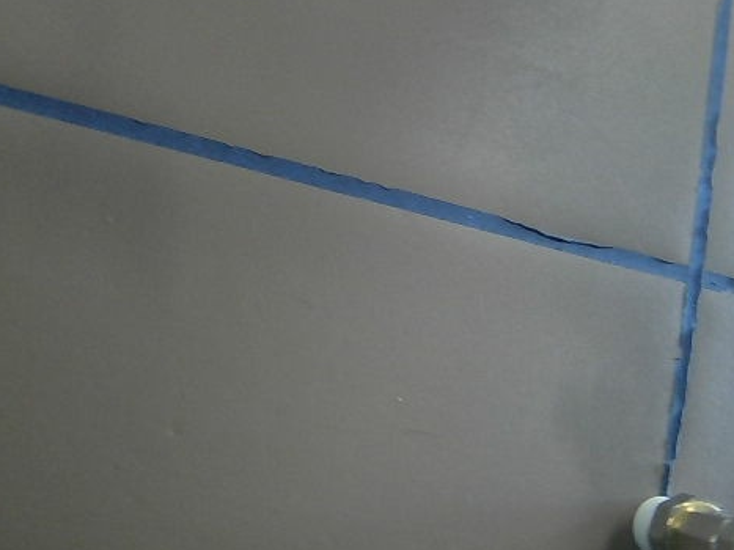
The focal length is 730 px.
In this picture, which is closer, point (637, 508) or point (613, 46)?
point (637, 508)

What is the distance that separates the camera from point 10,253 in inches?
13.08

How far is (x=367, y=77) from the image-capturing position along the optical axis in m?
0.38

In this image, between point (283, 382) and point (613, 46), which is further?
point (613, 46)

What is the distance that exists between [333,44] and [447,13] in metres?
0.07

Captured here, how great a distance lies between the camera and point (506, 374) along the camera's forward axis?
379 millimetres

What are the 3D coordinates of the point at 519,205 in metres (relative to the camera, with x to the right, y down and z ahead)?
(0.082, -0.037, 0.394)

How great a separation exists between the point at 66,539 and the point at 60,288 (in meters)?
0.11

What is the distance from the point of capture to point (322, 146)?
373mm

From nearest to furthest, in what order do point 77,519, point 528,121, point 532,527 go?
point 77,519, point 532,527, point 528,121

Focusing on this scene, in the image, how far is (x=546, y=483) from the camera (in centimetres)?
37.5

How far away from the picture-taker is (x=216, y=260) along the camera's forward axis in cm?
35.3

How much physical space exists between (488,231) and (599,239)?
0.07 metres

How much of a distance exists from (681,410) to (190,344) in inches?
10.42

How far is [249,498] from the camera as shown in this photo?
341 mm

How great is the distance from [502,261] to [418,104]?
0.307 ft

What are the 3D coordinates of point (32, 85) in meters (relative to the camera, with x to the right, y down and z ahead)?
(-0.156, -0.088, 0.345)

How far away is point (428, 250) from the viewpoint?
379mm

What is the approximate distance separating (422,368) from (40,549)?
19.5 cm

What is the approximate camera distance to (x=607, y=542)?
37.8 cm

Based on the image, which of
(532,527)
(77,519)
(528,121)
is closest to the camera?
(77,519)

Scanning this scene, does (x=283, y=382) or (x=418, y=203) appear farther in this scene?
(x=418, y=203)

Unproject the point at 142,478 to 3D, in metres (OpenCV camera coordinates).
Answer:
(-0.103, 0.094, 0.331)
